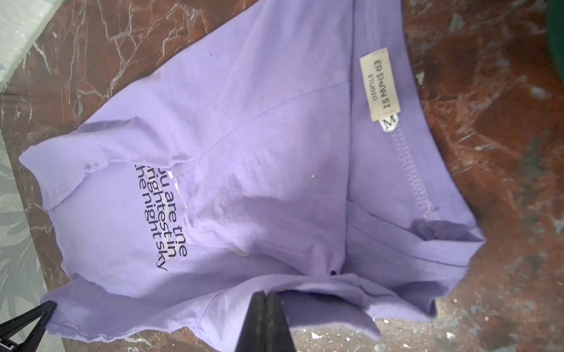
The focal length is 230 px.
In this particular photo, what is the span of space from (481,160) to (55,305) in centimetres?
57.0

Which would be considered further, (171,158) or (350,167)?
(171,158)

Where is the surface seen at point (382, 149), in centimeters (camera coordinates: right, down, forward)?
(6.6, -1.7, 15.9)

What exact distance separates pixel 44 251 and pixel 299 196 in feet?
2.043

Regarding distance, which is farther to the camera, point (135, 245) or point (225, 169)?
point (135, 245)

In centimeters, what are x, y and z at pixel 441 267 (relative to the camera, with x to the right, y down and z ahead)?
(9.9, 5.3, 15.4)

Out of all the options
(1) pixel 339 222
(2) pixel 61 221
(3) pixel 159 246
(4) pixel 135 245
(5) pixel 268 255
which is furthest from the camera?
(2) pixel 61 221

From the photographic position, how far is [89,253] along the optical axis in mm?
352

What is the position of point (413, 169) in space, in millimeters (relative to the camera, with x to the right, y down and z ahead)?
(82, -4, 153)

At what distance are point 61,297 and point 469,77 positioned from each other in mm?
580

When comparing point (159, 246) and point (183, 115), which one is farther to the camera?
point (159, 246)

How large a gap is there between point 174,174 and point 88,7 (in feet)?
0.762

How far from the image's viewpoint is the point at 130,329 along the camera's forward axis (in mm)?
294

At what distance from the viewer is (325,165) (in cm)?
17.4

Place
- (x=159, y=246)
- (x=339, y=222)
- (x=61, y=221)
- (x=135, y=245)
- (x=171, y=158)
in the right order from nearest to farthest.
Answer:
(x=339, y=222)
(x=171, y=158)
(x=159, y=246)
(x=135, y=245)
(x=61, y=221)

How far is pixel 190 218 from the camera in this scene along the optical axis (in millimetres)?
223

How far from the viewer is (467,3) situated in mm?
132

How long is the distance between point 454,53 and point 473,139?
4.7cm

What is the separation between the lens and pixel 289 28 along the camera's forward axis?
162 millimetres

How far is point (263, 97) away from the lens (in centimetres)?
18.1

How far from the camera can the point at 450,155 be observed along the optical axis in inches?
5.83

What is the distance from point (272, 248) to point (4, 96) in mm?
643

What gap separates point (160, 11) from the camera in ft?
0.714
